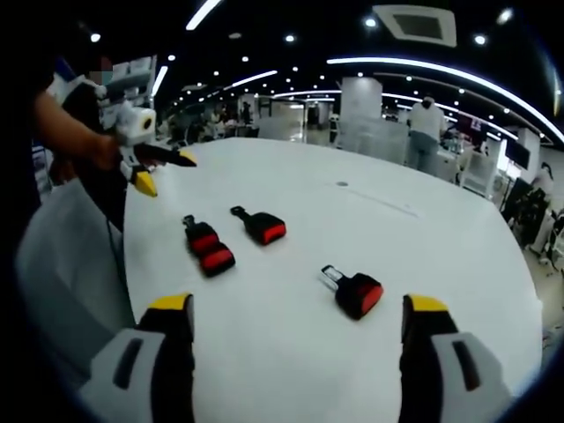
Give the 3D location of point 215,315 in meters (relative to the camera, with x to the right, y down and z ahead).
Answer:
(-0.087, 0.118, 0.189)

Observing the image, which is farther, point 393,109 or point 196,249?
point 393,109

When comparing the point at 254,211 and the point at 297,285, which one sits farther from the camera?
the point at 254,211

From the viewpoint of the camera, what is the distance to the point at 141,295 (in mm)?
190

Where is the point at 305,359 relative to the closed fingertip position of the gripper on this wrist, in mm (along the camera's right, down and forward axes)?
(14, 82, 22)

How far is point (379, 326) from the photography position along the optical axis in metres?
0.174

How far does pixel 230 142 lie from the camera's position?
1496 millimetres

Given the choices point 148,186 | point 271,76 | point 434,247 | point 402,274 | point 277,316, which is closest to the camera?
point 277,316

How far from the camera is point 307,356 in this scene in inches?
5.92

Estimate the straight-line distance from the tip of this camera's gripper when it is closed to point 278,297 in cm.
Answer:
10.3

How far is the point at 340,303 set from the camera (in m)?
0.197

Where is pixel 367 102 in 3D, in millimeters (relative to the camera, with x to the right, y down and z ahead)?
(2220, -3203, 4173)

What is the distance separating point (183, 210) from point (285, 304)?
35.0 centimetres

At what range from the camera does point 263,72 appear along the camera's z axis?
4.593 m

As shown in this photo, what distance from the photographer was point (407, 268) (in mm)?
254

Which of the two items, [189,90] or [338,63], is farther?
[189,90]

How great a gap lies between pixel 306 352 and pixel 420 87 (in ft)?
21.157

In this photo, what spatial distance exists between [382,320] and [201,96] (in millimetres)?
6576

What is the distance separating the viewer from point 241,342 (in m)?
0.162

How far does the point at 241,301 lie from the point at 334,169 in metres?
0.648

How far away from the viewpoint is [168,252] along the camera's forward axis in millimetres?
278

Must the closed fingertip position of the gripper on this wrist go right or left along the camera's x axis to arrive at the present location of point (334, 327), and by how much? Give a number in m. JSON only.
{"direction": "right", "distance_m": 0.049}

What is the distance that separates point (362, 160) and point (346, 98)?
4.811m

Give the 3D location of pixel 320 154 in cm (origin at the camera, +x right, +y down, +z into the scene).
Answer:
(18.0, -34.4, 98.2)

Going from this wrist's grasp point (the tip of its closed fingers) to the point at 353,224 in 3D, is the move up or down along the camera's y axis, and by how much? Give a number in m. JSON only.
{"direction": "up", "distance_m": 0.046}

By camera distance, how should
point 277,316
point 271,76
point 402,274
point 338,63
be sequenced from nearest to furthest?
point 277,316
point 402,274
point 338,63
point 271,76

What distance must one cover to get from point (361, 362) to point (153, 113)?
1.588 feet
